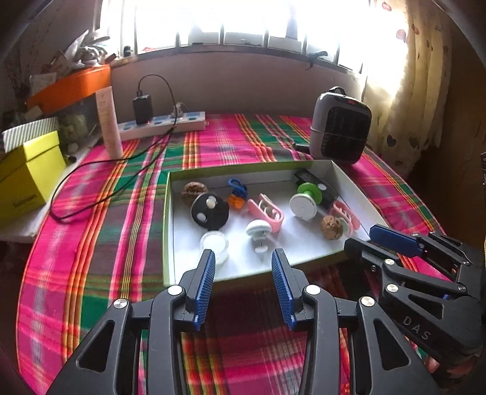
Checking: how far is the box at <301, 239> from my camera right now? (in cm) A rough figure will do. Maybe 20cm.
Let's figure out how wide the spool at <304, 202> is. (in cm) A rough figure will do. Maybe 3cm.
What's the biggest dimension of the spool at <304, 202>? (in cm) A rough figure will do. Somewhere around 4cm.
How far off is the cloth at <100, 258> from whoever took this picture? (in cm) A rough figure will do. Around 16cm.
